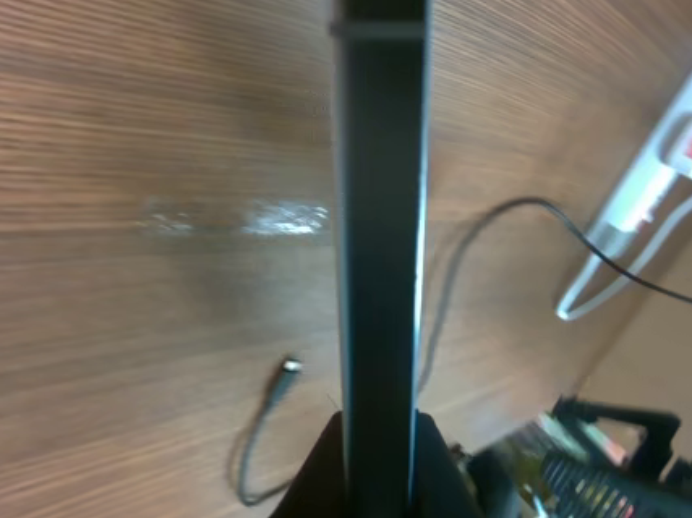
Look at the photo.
(1) How far off is the point at column 23, row 360 from whoever took this picture?
Solution: 8.4 in.
(2) camera to the point at column 671, row 293 distance pls
Solution: 31.6 in.
(3) In terms of distance to the camera, which is greater: the point at column 279, row 449 or the point at column 558, row 311?
Solution: The point at column 558, row 311.
(4) From the camera, how far is the point at column 665, row 369?
Solution: 32.2 in.
